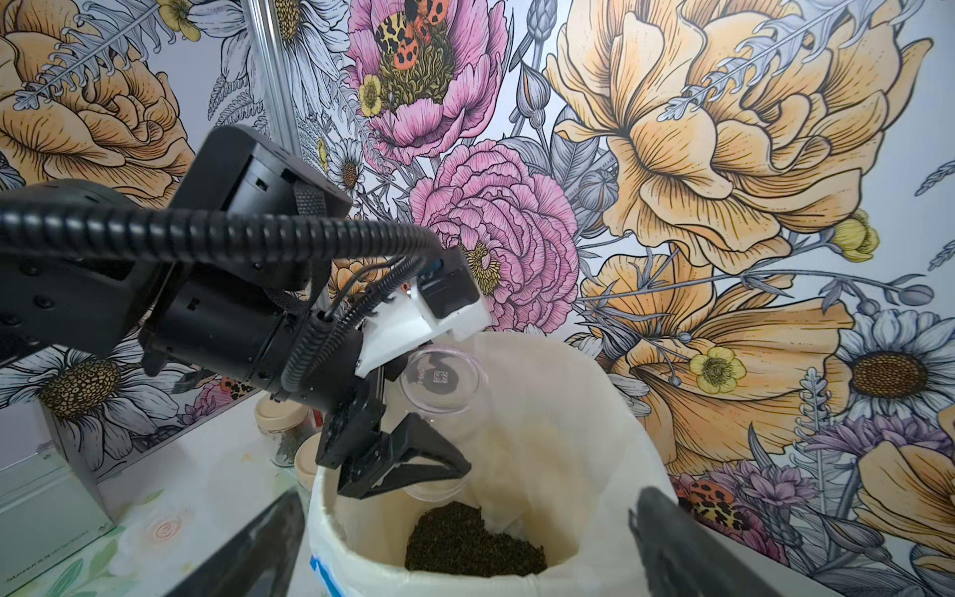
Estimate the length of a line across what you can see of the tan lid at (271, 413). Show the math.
Actual size ≈ 7.2 cm
Edge pixels: (255, 408), (299, 422)
Size in pixels = √((299 − 255)² + (422 − 408)²) = 46 px
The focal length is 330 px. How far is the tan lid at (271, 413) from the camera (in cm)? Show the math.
Depth = focal length × actual size / size in pixels = 330 × 7.2 / 46 = 51.7 cm
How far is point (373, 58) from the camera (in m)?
0.557
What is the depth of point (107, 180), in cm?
52.3
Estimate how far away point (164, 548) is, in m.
0.458
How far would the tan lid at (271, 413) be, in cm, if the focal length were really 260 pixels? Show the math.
Depth = focal length × actual size / size in pixels = 260 × 7.2 / 46 = 40.7 cm
